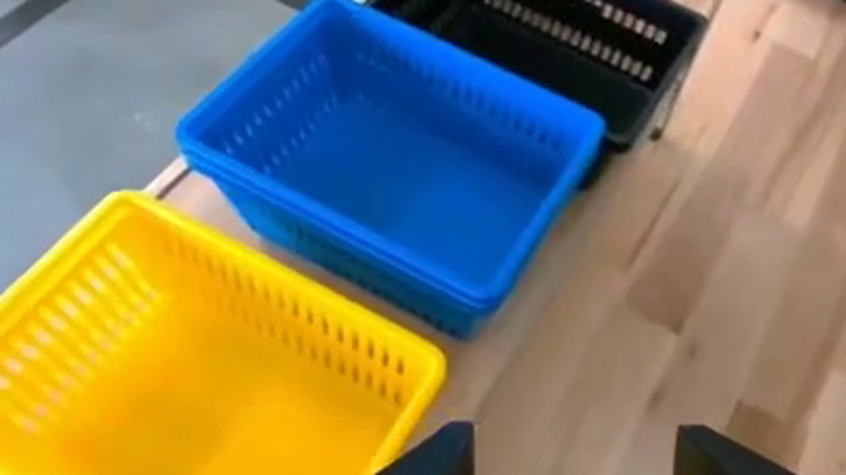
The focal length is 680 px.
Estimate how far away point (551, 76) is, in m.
0.423
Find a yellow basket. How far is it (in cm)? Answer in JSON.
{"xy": [171, 392], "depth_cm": 31.0}
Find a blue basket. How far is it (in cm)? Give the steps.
Pixel: (392, 157)
Endpoints: (322, 265), (437, 41)
Size in pixels = √((437 − 322)² + (265 − 41)²) = 252 px
Actual size ≈ 12.1 cm
Distance from the camera = focal length × actual size ÷ size in pixels = 680 × 12.1 ÷ 252 = 32.7 cm
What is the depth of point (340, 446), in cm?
30.6
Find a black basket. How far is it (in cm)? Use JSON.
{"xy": [551, 17], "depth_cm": 42.3}
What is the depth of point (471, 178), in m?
0.359
